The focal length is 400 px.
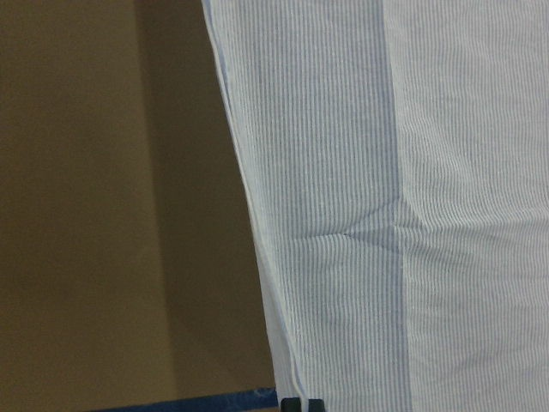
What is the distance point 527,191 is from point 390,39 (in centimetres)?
13.0

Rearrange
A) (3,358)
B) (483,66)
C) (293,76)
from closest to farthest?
(3,358) < (293,76) < (483,66)

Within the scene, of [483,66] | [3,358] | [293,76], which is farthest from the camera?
[483,66]

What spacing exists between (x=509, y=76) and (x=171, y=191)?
0.22m

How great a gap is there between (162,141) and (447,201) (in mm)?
164

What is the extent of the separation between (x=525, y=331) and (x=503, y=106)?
0.14 m

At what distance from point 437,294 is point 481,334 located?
0.04 meters

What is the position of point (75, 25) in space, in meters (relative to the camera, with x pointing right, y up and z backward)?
(-0.095, 0.087, -0.189)

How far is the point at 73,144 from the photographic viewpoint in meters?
0.19

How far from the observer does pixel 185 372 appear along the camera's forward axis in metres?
0.19

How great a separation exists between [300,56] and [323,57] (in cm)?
1.4

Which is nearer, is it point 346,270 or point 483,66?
point 346,270

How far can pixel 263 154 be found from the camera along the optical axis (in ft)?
0.69

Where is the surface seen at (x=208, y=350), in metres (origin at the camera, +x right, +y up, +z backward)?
(-0.033, -0.070, -0.198)

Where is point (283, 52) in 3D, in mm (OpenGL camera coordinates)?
(5, 82, -211)

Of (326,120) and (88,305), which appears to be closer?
(88,305)

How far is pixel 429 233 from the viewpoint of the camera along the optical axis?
0.23 m

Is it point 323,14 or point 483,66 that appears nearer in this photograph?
point 323,14

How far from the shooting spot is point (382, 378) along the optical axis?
0.726 feet

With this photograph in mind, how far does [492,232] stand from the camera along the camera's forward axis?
0.787ft

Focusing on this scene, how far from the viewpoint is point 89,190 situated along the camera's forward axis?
0.620 feet

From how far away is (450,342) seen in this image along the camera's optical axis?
0.23 metres

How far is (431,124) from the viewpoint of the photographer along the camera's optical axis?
23.6 cm
